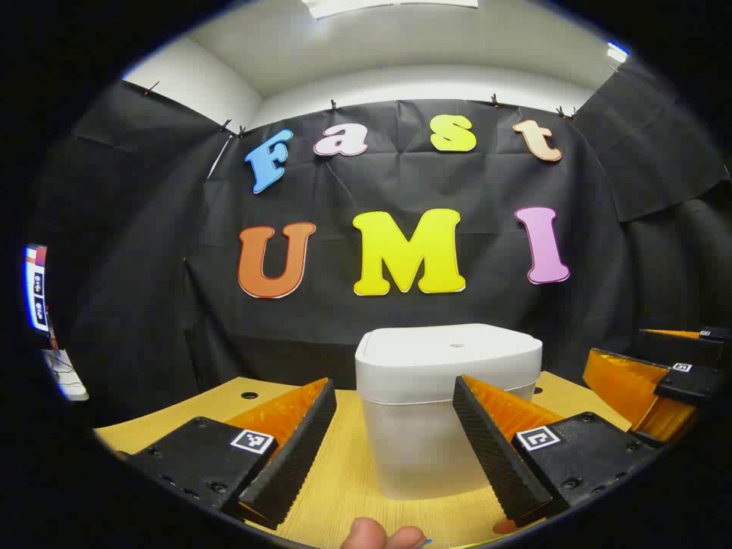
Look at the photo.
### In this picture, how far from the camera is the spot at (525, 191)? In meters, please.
That's 0.657 meters.

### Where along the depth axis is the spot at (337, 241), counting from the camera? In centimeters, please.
I'd say 74.4 centimeters.

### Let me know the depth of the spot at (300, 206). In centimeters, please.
78.3 centimeters, roughly.

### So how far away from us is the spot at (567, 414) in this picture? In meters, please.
Close to 0.304 meters.

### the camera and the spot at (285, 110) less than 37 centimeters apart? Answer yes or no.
No

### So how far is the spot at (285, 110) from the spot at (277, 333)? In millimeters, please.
That's roughly 1105 millimeters.

